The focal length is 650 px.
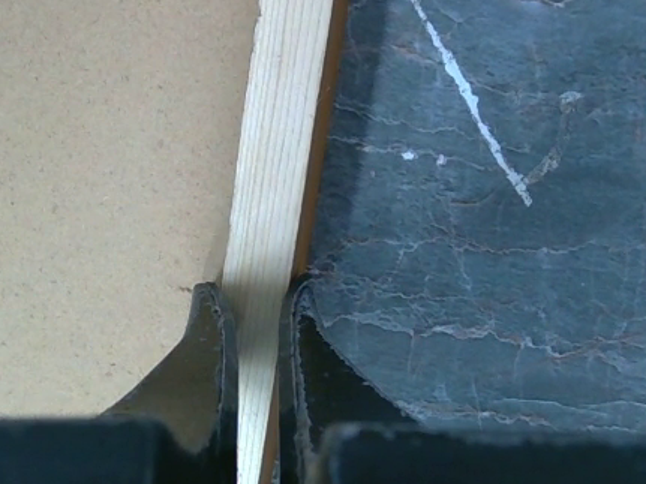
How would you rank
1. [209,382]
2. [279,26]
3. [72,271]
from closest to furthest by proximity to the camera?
[209,382]
[279,26]
[72,271]

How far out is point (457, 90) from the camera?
140 millimetres

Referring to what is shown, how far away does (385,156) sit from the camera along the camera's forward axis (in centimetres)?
14.7

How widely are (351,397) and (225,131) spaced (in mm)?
78

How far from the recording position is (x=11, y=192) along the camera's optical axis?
0.156 m

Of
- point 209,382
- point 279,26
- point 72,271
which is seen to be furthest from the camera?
point 72,271

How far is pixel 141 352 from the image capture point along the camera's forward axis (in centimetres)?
16.3

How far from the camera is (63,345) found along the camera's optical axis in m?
0.166

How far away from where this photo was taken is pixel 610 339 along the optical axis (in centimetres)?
15.1

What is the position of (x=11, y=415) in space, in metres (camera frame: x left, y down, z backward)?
(0.090, 0.050, -0.181)

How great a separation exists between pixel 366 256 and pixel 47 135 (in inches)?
3.22

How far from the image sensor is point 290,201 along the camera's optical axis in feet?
0.460

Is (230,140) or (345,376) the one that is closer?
(345,376)

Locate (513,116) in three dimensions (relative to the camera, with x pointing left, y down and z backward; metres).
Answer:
(-0.040, -0.027, -0.140)

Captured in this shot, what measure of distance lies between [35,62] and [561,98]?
11.8cm

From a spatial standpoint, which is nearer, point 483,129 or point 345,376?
point 345,376

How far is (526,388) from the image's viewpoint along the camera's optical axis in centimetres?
15.7

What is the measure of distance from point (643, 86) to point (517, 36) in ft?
0.087

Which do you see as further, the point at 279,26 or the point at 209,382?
the point at 279,26

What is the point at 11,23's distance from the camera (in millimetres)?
144

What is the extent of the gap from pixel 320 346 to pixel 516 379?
0.072 metres

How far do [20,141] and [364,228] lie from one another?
86 millimetres

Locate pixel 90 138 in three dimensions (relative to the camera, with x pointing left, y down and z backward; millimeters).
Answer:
(55, -25, -149)
